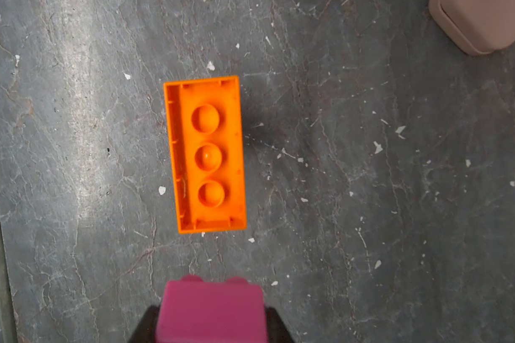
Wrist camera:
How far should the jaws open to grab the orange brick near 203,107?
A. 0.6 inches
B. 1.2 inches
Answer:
B
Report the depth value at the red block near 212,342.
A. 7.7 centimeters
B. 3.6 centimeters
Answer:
A
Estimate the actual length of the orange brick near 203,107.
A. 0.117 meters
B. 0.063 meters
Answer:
B
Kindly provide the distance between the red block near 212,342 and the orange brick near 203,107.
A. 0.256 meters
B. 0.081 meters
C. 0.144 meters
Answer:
B
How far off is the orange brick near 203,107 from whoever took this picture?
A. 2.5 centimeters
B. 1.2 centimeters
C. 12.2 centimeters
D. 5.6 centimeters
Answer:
C
